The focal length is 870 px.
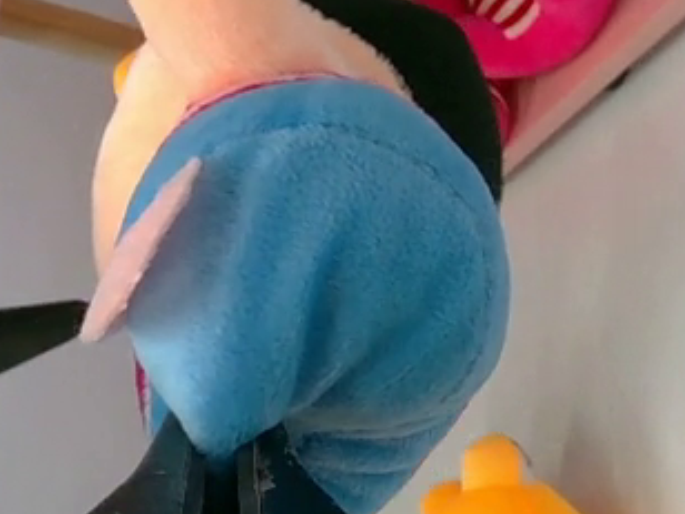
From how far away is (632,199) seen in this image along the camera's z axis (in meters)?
0.498

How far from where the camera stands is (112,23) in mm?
580

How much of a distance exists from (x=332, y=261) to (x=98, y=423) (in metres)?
0.614

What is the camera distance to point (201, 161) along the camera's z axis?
0.386 ft

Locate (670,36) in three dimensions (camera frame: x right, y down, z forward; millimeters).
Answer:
(178, -120, 500)

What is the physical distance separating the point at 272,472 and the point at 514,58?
0.452m

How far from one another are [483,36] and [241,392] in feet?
1.450

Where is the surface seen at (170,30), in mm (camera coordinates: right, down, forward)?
(-27, -36, 136)

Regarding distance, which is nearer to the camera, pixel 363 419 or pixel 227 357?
pixel 227 357

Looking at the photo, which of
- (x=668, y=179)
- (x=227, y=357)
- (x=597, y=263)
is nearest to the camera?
(x=227, y=357)

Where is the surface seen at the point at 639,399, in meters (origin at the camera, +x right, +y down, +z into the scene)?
(0.151, 0.073, 0.460)

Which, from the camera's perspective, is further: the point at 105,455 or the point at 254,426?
the point at 105,455

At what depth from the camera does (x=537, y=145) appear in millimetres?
566

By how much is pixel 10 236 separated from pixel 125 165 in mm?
581

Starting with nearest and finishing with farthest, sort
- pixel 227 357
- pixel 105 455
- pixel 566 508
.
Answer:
1. pixel 227 357
2. pixel 566 508
3. pixel 105 455

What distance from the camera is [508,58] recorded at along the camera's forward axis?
52.2cm

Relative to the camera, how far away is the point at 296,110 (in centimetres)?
12.1

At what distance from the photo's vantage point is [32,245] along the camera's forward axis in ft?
2.226

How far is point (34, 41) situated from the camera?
0.563 metres

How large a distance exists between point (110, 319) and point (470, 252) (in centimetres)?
5.2

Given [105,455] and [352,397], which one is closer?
[352,397]

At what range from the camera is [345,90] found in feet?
0.411

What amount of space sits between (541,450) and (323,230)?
0.434 m
